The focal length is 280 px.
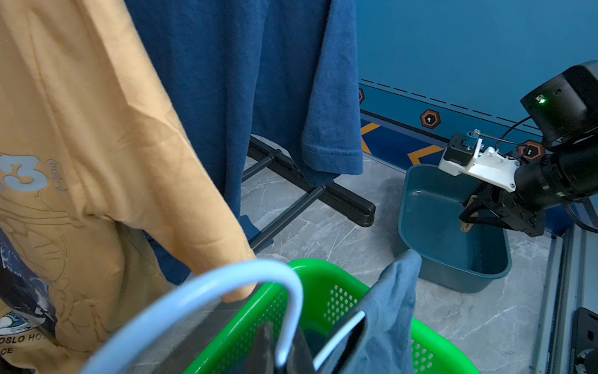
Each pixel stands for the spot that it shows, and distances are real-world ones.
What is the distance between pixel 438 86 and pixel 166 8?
0.59 m

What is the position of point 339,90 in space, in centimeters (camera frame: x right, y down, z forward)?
(3.4, -7.8, 24.0)

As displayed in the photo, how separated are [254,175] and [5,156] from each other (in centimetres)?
51.4

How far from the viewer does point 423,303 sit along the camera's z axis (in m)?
0.46

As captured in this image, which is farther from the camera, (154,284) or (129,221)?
(154,284)

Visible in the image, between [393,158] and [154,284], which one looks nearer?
[154,284]

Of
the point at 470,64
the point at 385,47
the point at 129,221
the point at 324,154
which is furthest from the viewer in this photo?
the point at 385,47

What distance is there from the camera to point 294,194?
62.9 cm

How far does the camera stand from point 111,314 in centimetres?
27.7

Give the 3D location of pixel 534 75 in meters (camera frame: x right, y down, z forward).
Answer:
(0.430, -0.192, 0.533)

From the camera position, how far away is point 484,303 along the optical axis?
0.47 m

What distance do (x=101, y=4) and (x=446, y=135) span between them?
0.72 m

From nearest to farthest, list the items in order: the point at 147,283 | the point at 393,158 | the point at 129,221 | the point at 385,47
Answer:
the point at 129,221
the point at 147,283
the point at 385,47
the point at 393,158

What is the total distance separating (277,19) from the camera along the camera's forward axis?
0.24m

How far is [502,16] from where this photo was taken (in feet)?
1.71

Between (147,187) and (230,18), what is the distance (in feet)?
0.49

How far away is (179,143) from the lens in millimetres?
121

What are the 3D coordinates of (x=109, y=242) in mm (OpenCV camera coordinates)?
(-152, 41, 212)

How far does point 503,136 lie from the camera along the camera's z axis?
1.986 feet

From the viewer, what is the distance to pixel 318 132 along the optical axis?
26.1 cm

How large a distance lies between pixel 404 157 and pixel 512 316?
0.42 meters

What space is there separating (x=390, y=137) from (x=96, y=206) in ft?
2.39

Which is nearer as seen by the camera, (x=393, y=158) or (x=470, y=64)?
(x=470, y=64)
